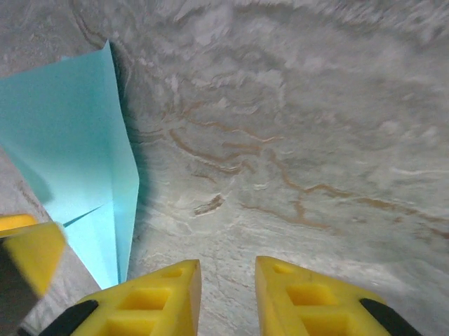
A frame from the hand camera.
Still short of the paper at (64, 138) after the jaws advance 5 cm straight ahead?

Yes

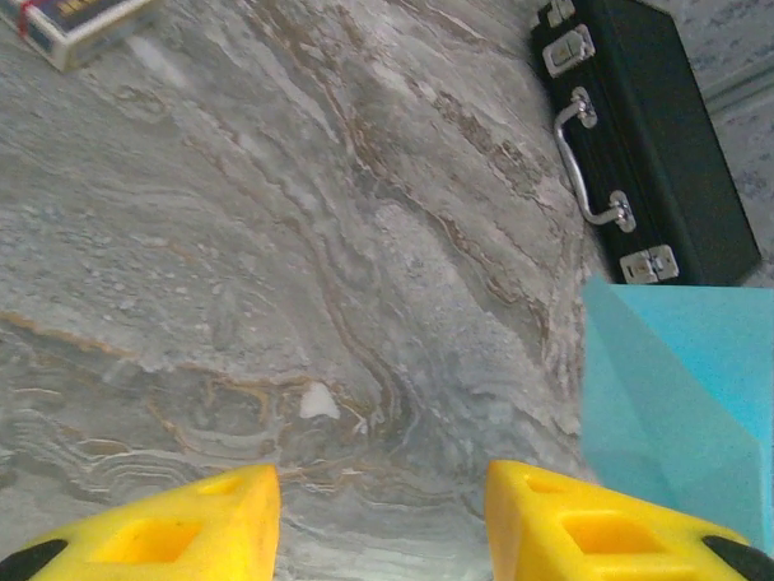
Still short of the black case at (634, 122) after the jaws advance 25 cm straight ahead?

Yes

